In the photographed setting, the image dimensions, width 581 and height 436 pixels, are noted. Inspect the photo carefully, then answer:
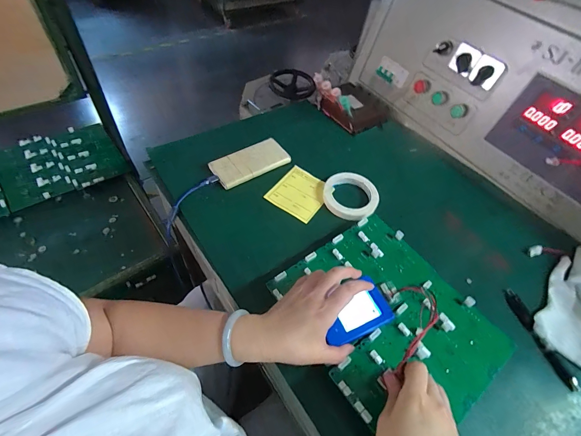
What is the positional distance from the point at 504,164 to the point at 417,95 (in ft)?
0.761

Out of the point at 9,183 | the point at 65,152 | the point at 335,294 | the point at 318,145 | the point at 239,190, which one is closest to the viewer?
the point at 335,294

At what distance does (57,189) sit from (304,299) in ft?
2.501

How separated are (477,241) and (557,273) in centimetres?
12.7

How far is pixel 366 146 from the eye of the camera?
0.692 metres

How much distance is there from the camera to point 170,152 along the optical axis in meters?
0.627

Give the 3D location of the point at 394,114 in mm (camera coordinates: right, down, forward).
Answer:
(254, -253, 753)

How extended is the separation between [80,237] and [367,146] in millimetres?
714

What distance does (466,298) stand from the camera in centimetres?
45.4

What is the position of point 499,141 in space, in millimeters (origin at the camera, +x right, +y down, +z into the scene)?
(406, -148, 601)

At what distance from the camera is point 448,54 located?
0.622 m

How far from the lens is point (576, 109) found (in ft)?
1.673

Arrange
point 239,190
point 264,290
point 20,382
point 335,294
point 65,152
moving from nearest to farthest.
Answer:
point 20,382
point 335,294
point 264,290
point 239,190
point 65,152

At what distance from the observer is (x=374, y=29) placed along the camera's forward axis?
74.2 centimetres

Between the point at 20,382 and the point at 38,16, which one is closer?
the point at 20,382

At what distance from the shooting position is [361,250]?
49.7 centimetres

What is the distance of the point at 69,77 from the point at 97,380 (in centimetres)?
87.4

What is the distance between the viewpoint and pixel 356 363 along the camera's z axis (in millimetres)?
396

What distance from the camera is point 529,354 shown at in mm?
453

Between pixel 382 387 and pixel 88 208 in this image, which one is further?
pixel 88 208

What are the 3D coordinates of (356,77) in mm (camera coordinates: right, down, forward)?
(171, -367, 806)

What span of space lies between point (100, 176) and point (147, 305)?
588 mm

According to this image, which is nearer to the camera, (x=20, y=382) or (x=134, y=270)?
(x=20, y=382)
